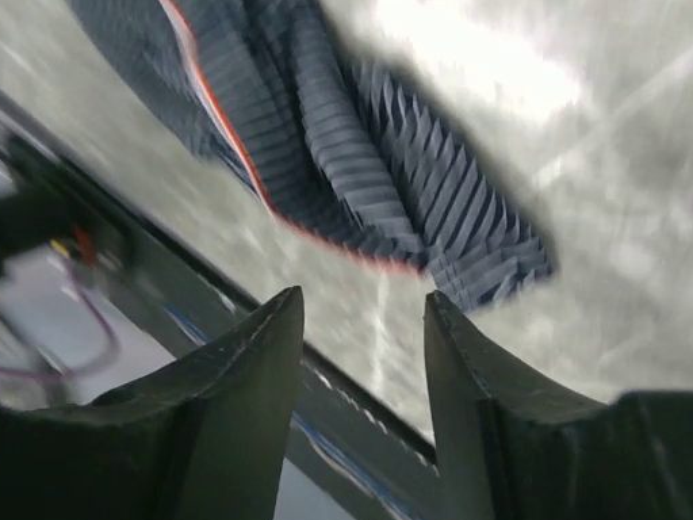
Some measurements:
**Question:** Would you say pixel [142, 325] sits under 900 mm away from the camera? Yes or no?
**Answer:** yes

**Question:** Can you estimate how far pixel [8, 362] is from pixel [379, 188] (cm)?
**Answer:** Close to 77.1 cm.

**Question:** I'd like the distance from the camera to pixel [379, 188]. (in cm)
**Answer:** I'd say 22.8 cm.

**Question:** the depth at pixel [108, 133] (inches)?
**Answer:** Around 16.2 in.

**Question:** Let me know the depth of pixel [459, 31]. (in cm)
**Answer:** Around 20.3 cm.

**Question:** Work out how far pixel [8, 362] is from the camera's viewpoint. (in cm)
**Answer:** I'd say 79.2 cm.

